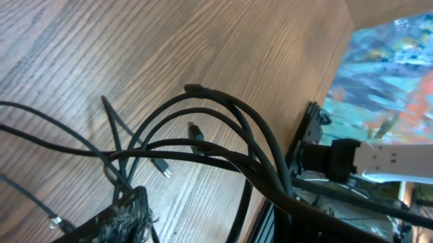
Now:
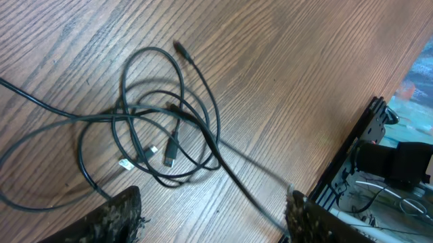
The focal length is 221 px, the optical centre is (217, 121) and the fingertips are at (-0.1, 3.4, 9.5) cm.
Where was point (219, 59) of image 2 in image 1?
[159, 80]
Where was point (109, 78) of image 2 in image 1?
[38, 110]
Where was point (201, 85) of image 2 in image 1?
[144, 107]
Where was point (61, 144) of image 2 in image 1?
out of view
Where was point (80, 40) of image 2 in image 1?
out of view
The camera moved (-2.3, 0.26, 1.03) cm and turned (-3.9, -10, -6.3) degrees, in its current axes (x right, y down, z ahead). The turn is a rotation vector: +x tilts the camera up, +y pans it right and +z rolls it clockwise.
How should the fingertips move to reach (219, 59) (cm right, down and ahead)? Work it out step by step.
In image 1: (159, 80)
Lens distortion: small
With the camera's turn undone = (159, 80) rotated by (3.9, 10, 6.3) degrees = (204, 62)
Disparity in x = 204 - 219 = -15 px
Pixels from centre = 204 - 217 = -13 px
Depth = (focal length · move right - pixels from centre · move ahead) / disparity = (221 · (-2.3) - (-13) · 1.03) / (-15) = (-508.3 - (-13.39)) / (-15) = -494.91 / (-15) = 33.0 cm
Right of the camera ≈ 0.4 cm
Down from the camera ≈ -9.4 cm
From the fingertips = (right, down, depth) - fingertips = (0.4, -9.4, 33.0) - (-0.1, 3.4, 9.5) = (0.5, -12.8, 23.5) cm
Between the fingers? no
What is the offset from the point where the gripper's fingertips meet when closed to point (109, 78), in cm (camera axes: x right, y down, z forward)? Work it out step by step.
In image 1: (38, 110)
Lens distortion: small, but the shift is too small to rely on once the turn is undone
Depth ≈ 26.1 cm
Right of the camera = (x - centre x) · depth / focal length = (109 - 217) · 26.1 / 221 = -12.8 cm
Down from the camera = (y - centre y) · depth / focal length = (78 - 121) · 26.1 / 221 = -5.1 cm
From the fingertips = (right, down, depth) - fingertips = (-12.8, -5.1, 26.1) - (-0.1, 3.4, 9.5) = (-12.7, -8.5, 16.6) cm
Between the fingers? no
